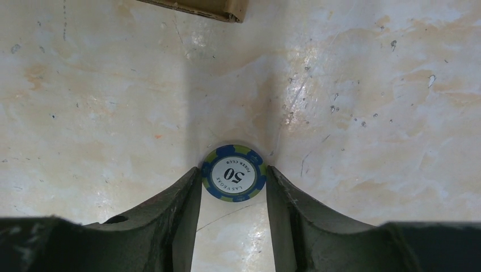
gap between jaw tips and the blue poker chip at (x=234, y=169)?
Answer: 0.2 inches
